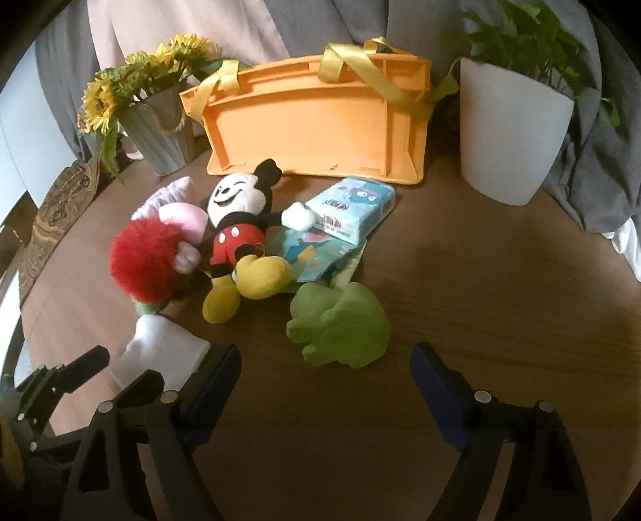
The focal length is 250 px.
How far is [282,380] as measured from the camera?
0.458 ft

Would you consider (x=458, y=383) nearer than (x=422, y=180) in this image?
Yes

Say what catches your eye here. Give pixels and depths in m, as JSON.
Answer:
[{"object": "flat printed packet", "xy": [309, 252], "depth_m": 0.169}, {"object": "white planter", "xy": [512, 134], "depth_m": 0.164}, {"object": "green frog toy", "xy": [342, 326], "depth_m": 0.117}]

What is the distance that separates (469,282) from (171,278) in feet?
0.750

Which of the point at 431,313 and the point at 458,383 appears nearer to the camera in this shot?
the point at 458,383

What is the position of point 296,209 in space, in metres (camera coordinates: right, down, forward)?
(-0.018, -0.040, 0.190)

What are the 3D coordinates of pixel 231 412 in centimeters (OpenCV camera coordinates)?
(-5.6, 9.3, 12.7)

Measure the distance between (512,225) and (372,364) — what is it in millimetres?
208

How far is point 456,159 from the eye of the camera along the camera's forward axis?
296 millimetres

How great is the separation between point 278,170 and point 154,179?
0.351 metres

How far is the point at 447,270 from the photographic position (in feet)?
0.589

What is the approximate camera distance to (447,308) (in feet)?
0.518

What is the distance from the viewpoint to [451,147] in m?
0.322

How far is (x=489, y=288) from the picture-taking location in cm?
16.3

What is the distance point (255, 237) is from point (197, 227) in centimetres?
5.6

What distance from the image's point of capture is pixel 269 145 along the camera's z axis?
0.273 m

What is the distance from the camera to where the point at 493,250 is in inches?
7.35
